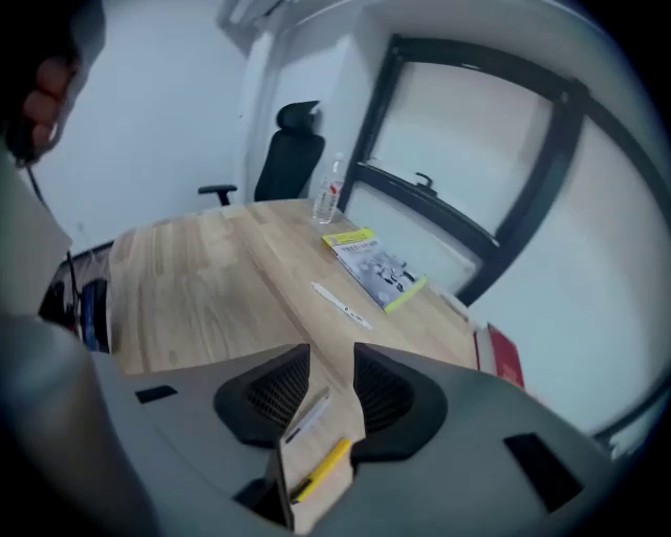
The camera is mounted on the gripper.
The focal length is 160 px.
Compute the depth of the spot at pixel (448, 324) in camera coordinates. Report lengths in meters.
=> About 0.342 m from the camera.
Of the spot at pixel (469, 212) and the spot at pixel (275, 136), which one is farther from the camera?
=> The spot at pixel (275, 136), I'd say.
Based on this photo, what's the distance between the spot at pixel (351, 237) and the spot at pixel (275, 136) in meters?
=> I'd say 0.878 m.
